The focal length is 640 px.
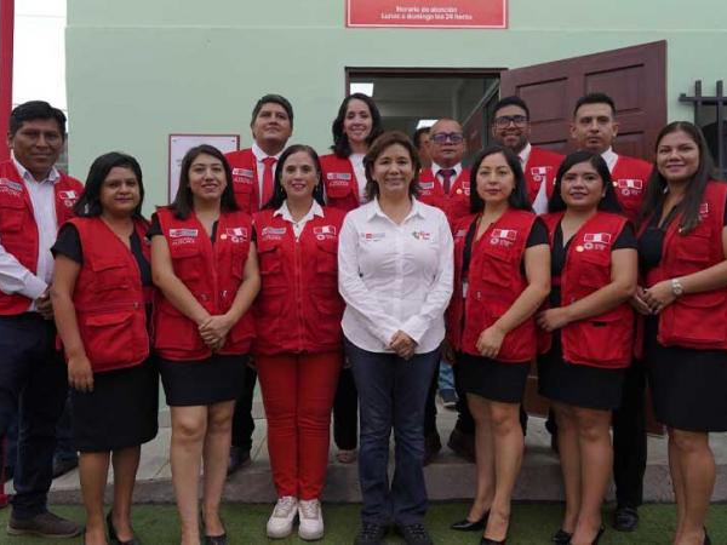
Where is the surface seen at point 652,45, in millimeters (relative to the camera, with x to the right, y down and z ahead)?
(1868, -1469, 4161)

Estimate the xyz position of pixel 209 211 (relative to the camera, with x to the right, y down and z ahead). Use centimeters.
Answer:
(-71, -28, 295)

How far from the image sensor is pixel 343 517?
3385 mm

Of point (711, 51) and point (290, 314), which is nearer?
point (290, 314)

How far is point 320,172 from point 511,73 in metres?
2.36

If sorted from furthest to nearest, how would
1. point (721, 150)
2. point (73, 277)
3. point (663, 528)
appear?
point (721, 150) → point (663, 528) → point (73, 277)

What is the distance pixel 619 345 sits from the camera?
2.77 meters

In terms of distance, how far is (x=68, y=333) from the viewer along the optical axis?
8.74ft

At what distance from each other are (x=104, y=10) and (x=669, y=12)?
14.4ft

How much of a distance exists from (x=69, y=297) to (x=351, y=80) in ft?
10.7

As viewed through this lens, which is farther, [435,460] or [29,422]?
[435,460]

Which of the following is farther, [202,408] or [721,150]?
[721,150]

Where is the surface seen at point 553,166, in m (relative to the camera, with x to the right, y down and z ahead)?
(1.06, -0.59, 3.59)

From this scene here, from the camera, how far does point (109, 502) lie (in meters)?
3.53

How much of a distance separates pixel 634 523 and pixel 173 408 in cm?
231

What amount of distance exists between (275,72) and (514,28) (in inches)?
74.7

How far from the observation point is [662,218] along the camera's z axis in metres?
2.84

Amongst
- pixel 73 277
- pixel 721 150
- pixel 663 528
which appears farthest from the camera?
pixel 721 150

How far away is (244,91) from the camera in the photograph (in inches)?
198

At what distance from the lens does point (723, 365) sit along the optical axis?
2.60m

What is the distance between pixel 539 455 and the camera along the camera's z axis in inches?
148

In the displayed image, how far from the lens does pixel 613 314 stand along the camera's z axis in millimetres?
2762

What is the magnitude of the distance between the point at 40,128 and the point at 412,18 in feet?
10.0
